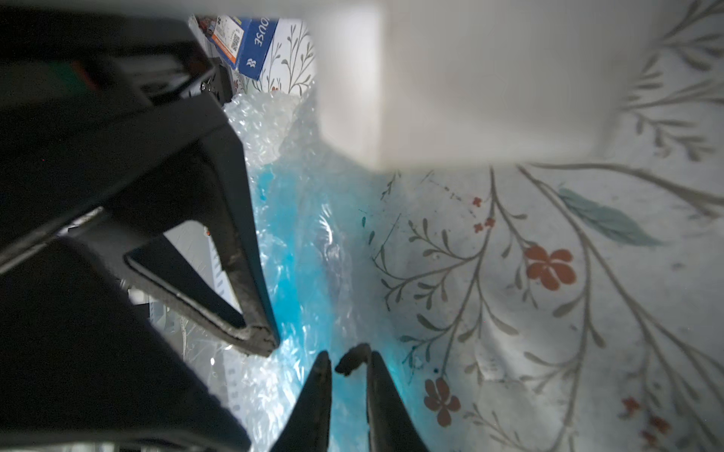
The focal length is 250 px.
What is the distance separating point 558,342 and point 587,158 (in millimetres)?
61

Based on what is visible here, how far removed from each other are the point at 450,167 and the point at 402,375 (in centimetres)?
10.1

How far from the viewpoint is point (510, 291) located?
0.333 ft

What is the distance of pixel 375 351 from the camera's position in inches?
3.47

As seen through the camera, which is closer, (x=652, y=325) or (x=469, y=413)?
(x=652, y=325)

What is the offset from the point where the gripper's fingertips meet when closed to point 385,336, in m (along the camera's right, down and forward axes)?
(0.018, 0.008, 0.044)

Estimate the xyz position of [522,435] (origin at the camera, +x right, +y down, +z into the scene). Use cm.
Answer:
(6.6, 7.6, 9.7)

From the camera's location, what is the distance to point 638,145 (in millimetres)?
79

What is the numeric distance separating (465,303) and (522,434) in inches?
1.85

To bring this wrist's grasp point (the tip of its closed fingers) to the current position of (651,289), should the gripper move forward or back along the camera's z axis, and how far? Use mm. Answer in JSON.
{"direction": "back", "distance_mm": 19}

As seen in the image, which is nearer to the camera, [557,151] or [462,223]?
[557,151]

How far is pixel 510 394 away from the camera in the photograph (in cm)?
10.0

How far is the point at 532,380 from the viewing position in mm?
95

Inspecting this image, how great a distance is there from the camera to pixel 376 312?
14.4cm

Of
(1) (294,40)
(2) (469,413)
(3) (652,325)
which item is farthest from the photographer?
(1) (294,40)

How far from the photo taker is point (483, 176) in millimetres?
110

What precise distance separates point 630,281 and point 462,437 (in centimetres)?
8.7

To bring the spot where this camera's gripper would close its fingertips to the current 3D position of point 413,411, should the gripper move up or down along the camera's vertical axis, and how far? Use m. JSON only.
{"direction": "down", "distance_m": 0.038}

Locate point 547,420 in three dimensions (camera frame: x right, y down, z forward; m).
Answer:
(0.071, 0.067, 0.092)

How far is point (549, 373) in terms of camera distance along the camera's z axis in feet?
0.302

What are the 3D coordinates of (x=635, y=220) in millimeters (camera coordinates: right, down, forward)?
(89, -1, 79)

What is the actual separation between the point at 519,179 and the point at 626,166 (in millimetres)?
29

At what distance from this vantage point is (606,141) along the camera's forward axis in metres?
0.084

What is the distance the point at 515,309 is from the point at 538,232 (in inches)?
1.16

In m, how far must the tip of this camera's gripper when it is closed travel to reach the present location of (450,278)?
0.057

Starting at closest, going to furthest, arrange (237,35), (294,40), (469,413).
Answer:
(469,413), (294,40), (237,35)

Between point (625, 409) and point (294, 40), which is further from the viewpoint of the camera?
point (294, 40)
